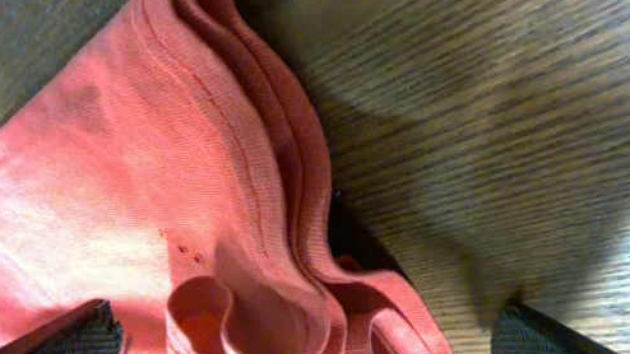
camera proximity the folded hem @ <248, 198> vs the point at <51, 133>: The folded hem @ <248, 198>
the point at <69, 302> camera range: 187 millimetres
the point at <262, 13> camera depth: 85 millimetres
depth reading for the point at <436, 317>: 106 millimetres
